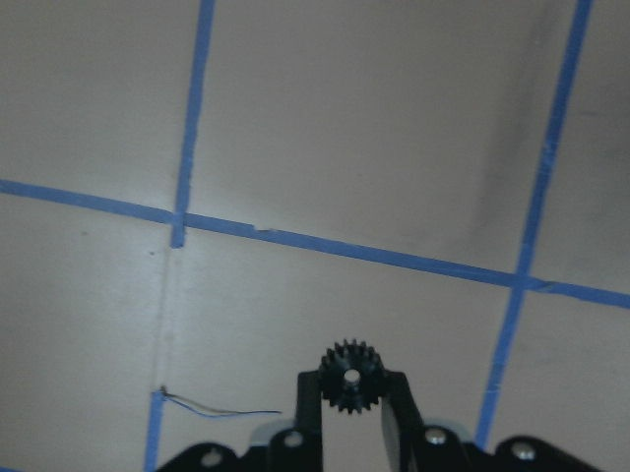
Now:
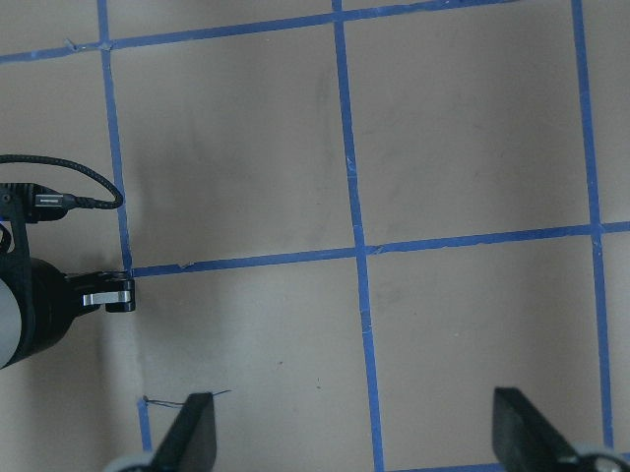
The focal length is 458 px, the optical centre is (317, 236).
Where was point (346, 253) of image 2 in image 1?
[498, 278]
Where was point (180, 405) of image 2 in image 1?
[208, 412]
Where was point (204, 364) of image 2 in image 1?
[254, 369]
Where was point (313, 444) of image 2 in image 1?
out of view
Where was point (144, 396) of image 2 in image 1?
[162, 387]
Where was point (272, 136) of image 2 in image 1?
[445, 78]
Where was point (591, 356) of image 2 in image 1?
out of view
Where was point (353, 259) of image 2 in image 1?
[507, 289]
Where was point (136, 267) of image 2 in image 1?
[194, 214]
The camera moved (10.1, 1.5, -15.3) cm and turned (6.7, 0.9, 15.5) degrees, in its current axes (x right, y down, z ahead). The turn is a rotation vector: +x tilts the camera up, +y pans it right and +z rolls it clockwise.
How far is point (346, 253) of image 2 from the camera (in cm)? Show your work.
Match in image 1: (498, 278)
Lens distortion: small
With the camera's turn undone = (498, 278) rotated by (-6.7, -0.9, -15.5) degrees = (504, 282)
Parallax in x = 504 - 346 = 158 px
Pixels from centre = 504 - 317 = 187 px
Depth = (focal length × move right - pixels from centre × move ahead) / parallax = (458 × 10.1 - 187 × (-15.3)) / 158 = (4625.8 - (-2861.1)) / 158 = 7486.9 / 158 = 47.4 cm
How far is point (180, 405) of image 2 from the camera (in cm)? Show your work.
Match in image 1: (208, 412)
Lens distortion: small
With the camera's turn undone = (208, 412) rotated by (-6.7, -0.9, -15.5) degrees = (256, 503)
Parallax in y = 503 - 405 = 98 px
Pixels from centre = 503 - 236 = 267 px
Depth = (focal length × move down - pixels from centre × move ahead) / parallax = (458 × 1.5 - 267 × (-15.3)) / 98 = (687 - (-4085.1)) / 98 = 4772.1 / 98 = 48.7 cm
